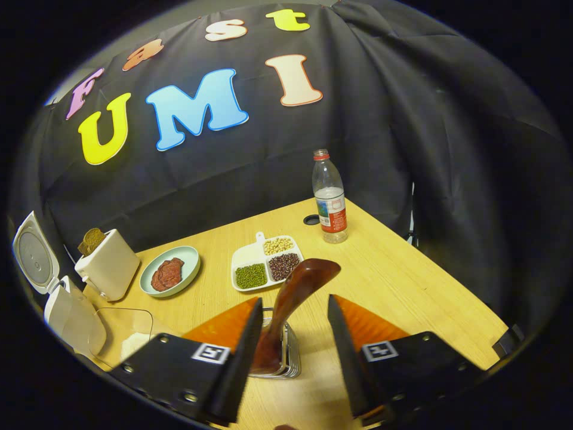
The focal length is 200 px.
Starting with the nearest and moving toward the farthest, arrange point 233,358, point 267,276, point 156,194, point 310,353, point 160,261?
point 233,358
point 310,353
point 267,276
point 160,261
point 156,194

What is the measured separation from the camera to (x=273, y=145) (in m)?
0.616

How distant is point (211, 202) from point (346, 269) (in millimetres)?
523

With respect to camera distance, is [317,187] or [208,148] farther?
[208,148]

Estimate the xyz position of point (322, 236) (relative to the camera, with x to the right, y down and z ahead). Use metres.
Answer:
(0.083, 0.055, 0.432)

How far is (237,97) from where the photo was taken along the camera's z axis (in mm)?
526

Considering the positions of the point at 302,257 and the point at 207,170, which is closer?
the point at 302,257

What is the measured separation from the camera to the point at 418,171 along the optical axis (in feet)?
1.719

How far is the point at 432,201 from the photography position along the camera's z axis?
49.8 cm

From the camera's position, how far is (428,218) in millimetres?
537

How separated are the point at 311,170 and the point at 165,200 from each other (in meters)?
0.557

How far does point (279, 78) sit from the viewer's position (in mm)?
524

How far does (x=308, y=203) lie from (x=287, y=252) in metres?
0.264

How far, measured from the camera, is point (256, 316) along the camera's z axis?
0.375 feet

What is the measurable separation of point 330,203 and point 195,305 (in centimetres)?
35.6

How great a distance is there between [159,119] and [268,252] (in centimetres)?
64.4

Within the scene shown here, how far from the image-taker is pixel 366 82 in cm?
51.3

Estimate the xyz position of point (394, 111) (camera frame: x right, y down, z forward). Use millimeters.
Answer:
(381, -424, 507)

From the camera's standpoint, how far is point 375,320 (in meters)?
0.093

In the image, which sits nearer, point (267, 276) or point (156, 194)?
point (267, 276)

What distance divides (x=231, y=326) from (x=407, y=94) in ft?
2.574

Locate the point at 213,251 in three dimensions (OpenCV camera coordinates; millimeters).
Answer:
(-199, 110, 485)

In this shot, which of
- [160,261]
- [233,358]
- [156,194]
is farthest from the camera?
[156,194]
